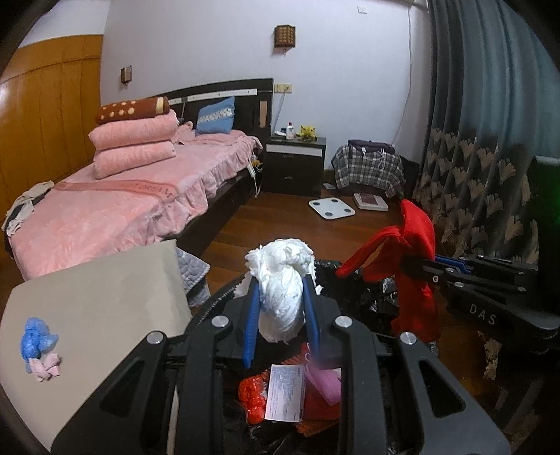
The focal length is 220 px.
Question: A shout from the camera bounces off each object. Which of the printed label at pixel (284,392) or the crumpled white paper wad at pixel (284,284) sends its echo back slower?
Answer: the printed label

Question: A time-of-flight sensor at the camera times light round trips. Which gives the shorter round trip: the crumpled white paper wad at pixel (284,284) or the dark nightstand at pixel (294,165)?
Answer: the crumpled white paper wad

